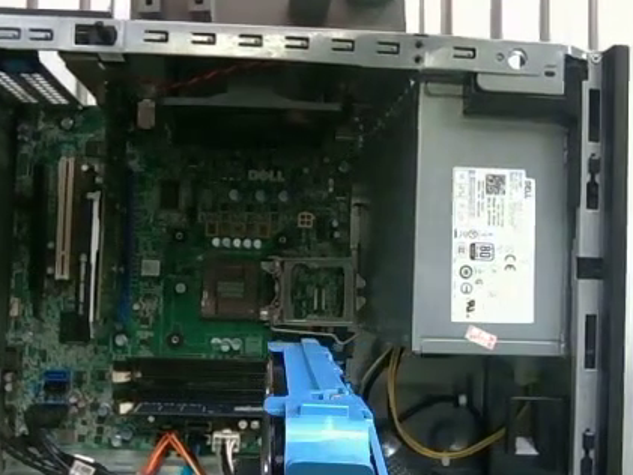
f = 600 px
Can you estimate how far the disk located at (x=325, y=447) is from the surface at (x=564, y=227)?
approx. 0.230 m

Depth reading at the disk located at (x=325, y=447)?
approx. 0.121 m

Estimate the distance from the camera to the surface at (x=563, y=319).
approx. 0.306 m

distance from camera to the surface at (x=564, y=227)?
approx. 0.310 m

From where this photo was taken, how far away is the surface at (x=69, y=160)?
approx. 0.406 m

